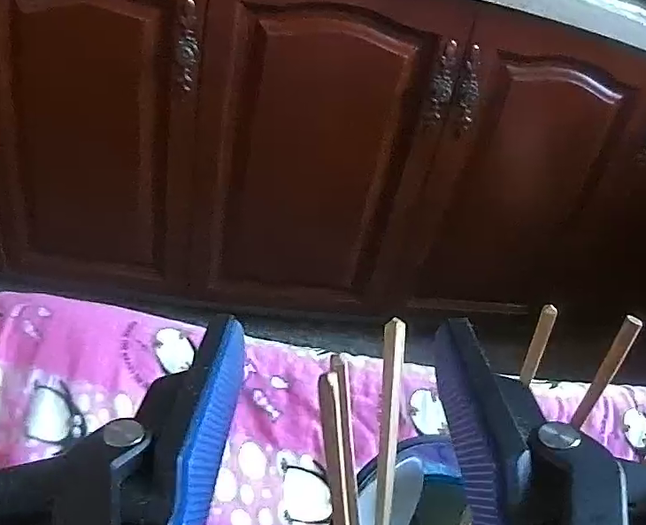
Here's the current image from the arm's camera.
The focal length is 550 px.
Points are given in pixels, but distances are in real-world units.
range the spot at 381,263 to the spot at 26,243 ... 28.3 in.
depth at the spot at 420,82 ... 32.0 in.
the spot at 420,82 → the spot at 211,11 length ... 13.4 in.
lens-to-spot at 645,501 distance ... 2.8 in.
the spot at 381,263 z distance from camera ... 41.7 in.
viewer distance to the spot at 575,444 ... 3.1 in.
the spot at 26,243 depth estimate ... 39.1 in.
